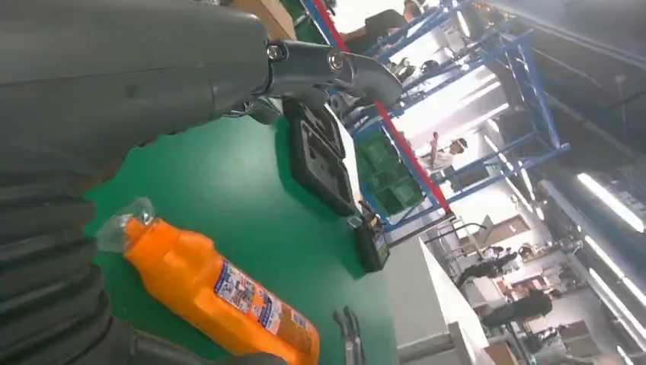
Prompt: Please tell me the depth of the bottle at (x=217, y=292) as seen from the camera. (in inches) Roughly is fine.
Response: The camera is 14 inches from the bottle at (x=217, y=292).

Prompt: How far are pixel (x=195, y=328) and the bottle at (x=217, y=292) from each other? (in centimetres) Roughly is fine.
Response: Estimated: 6 centimetres.

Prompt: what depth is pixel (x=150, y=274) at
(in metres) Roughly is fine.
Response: Roughly 0.32 metres from the viewpoint.

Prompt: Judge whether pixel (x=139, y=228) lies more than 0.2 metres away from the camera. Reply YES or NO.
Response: YES

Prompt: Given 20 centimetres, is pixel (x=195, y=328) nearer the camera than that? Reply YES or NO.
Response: NO

